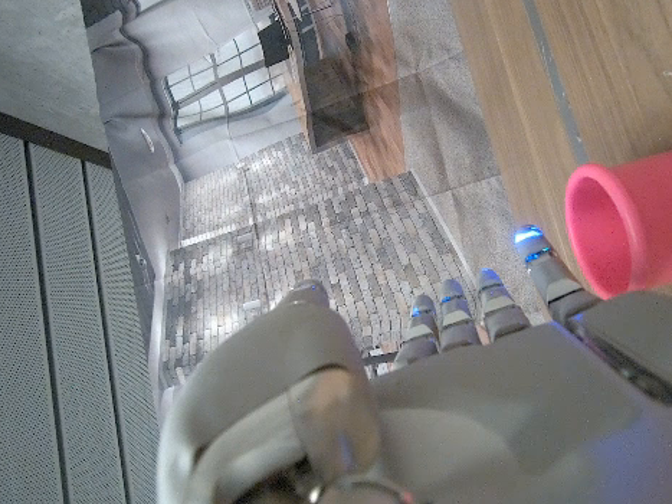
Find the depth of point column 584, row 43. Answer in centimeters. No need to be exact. Approx. 19 cm.
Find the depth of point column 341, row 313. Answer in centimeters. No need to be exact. Approx. 62 cm.
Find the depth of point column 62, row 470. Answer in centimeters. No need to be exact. Approx. 117 cm.
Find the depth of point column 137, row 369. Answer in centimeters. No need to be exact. Approx. 146 cm.
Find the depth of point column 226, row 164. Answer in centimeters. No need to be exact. Approx. 73 cm.
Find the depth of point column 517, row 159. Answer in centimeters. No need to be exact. Approx. 39 cm.
